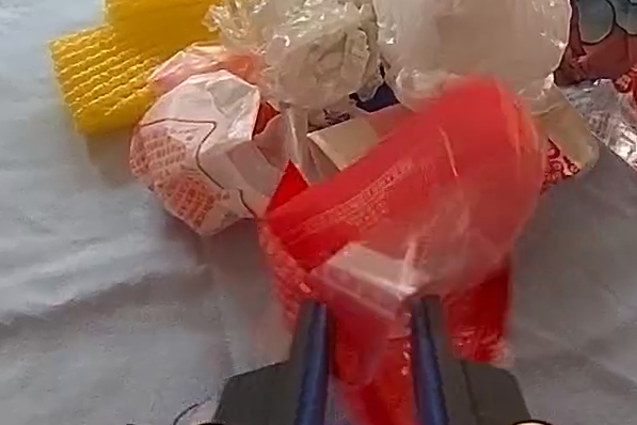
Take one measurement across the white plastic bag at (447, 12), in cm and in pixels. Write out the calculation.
Actual span ≈ 5.7 cm
Opposite edges: (373, 11), (568, 15)
Span in the image = √((568 - 373)² + (15 - 11)²) = 195 px
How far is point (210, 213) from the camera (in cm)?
19.3
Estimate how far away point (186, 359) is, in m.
0.174
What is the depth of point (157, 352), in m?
0.174
